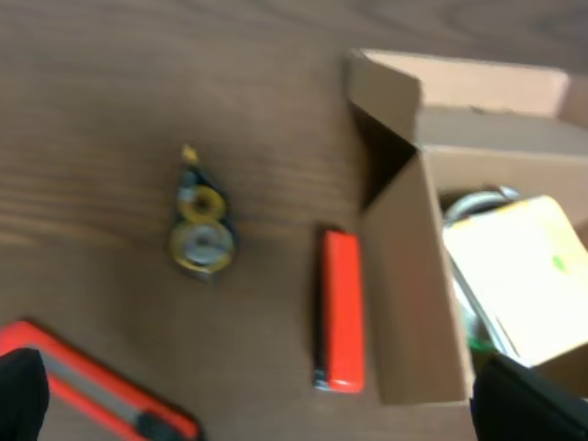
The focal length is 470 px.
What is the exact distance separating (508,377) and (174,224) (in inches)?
10.13

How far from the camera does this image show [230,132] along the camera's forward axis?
0.359 meters

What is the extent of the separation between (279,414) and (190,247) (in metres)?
0.119

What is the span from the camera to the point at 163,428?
0.846 ft

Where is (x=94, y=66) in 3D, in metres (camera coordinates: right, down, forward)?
(-0.158, -0.122, 0.353)

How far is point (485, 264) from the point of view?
255mm

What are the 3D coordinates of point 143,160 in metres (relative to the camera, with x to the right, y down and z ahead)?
(-0.111, -0.044, 0.332)

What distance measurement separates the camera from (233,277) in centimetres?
31.4

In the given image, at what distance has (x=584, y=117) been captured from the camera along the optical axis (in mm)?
396

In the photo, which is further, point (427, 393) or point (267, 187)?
point (267, 187)

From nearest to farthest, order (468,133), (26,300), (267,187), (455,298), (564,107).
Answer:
(455,298) < (26,300) < (468,133) < (267,187) < (564,107)

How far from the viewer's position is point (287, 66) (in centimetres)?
39.8

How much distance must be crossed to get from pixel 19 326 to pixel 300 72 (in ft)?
0.946

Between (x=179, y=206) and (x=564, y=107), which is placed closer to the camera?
(x=179, y=206)

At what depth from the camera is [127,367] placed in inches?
10.88

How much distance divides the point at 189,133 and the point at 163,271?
11.1 centimetres

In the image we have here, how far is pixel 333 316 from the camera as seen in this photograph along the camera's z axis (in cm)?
28.1

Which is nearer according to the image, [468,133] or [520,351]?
[520,351]

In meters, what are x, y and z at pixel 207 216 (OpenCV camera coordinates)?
(-0.059, -0.003, 0.313)

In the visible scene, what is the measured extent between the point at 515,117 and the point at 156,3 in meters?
0.323

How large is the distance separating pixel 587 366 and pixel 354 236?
19.8 cm

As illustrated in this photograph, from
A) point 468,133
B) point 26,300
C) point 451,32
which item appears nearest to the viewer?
point 26,300

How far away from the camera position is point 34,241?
0.955ft
